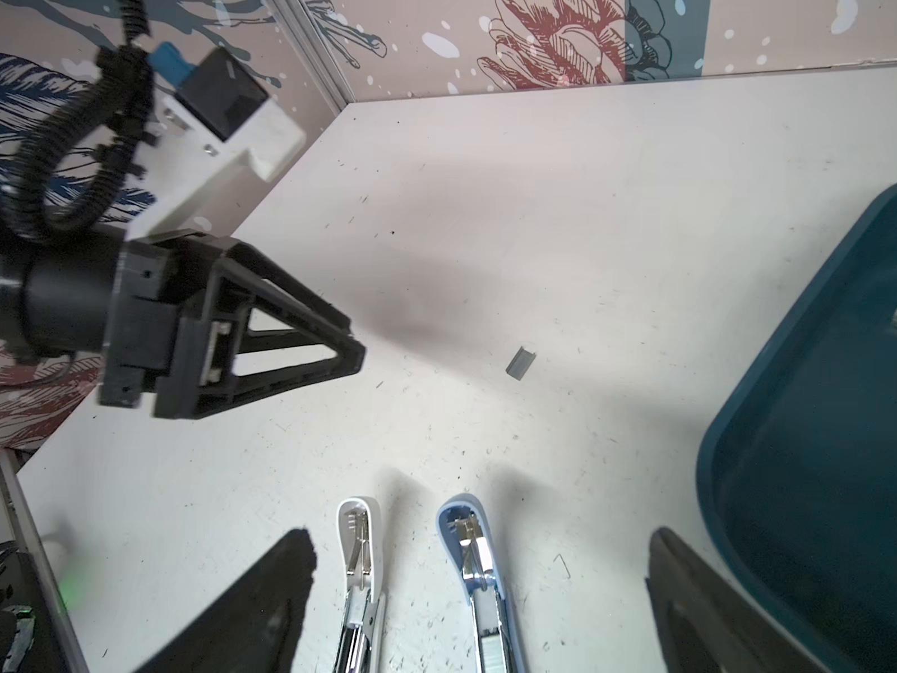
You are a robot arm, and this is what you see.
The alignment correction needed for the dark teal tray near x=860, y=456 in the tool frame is 0.204 m right and 0.059 m down.
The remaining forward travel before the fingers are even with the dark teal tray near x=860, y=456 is 0.087 m.
